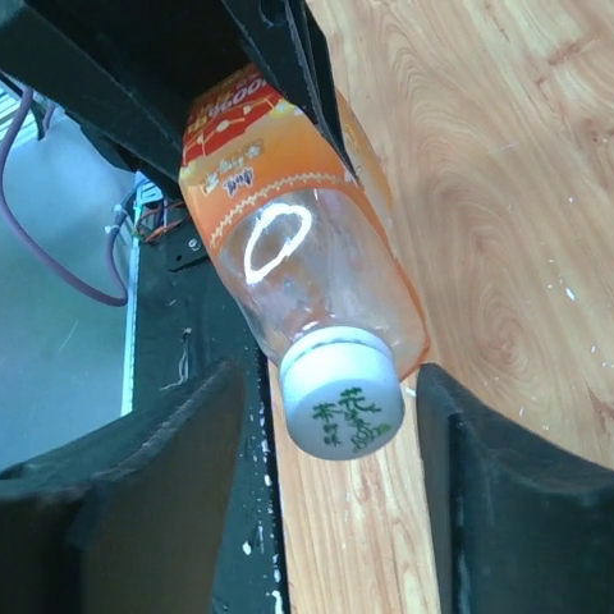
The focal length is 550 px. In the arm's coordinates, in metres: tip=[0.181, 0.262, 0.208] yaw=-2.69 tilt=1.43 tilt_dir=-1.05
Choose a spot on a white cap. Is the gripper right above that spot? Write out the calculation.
White cap: at (342, 397)
Going straight down, the gripper lands at: (328, 370)
Gap right in the image: about 0.011 m
Gap up in the image: about -0.014 m
Image right, in the arm's axes = (cos(yaw), sin(yaw)) = (cos(-2.69), sin(-2.69)) = (-0.900, -0.436)
Image up, in the arm's axes = (-sin(yaw), cos(yaw)) = (0.436, -0.900)
Move = gap right * image right + gap up * image up = 0.011 * (-0.900, -0.436) + (-0.014) * (0.436, -0.900) = (-0.016, 0.008) m
Goal = tip + move = (0.181, 0.262) + (-0.016, 0.008) = (0.165, 0.270) m
Distance to move = sqrt((-0.016)^2 + 0.008^2) = 0.018 m
Lined up (within 0.02 m)? 0.018 < 0.02, so yes
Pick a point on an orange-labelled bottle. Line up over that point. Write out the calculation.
Orange-labelled bottle: at (289, 216)
Going straight down, the gripper lands at: (328, 370)
Gap right in the image: about -0.003 m
Gap up in the image: about 0.038 m
Image right, in the arm's axes = (cos(yaw), sin(yaw)) = (cos(-2.69), sin(-2.69)) = (-0.900, -0.436)
Image up, in the arm's axes = (-sin(yaw), cos(yaw)) = (0.436, -0.900)
Move = gap right * image right + gap up * image up = -0.003 * (-0.900, -0.436) + 0.038 * (0.436, -0.900) = (0.019, -0.033) m
Goal = tip + move = (0.181, 0.262) + (0.019, -0.033) = (0.200, 0.229) m
Distance to move = sqrt(0.019^2 + (-0.033)^2) = 0.038 m
Lined up already (within 0.02 m)? 0.038 >= 0.02, so no
